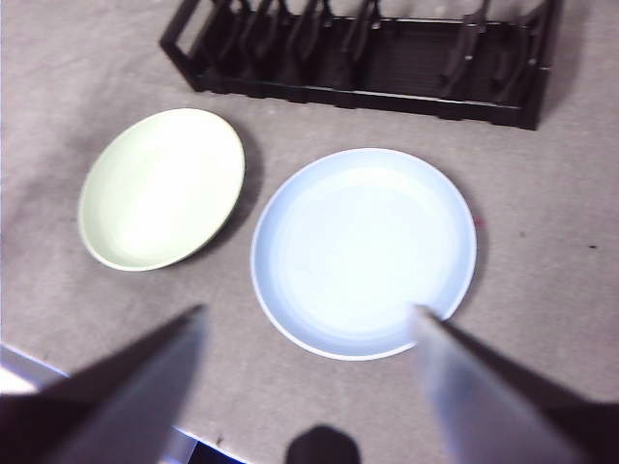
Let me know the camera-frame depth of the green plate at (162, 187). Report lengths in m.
0.503
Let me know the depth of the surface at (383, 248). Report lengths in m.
0.401
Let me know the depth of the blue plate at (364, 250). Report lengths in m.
0.405
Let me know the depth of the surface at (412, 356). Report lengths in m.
0.356
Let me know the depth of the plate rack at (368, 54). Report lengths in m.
0.486
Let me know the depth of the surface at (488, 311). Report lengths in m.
0.354
